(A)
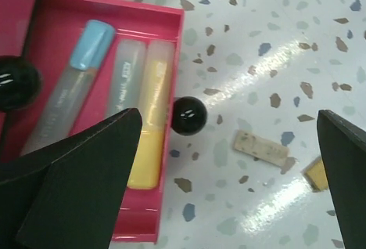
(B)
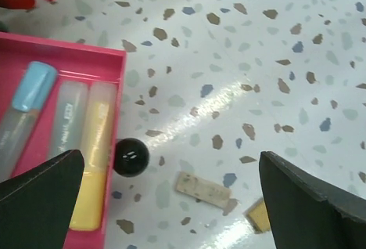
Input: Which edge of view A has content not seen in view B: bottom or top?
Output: bottom
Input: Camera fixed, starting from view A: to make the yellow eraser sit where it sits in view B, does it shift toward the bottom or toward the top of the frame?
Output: toward the bottom
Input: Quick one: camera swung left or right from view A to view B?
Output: right
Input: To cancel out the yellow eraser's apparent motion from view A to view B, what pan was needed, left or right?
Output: left
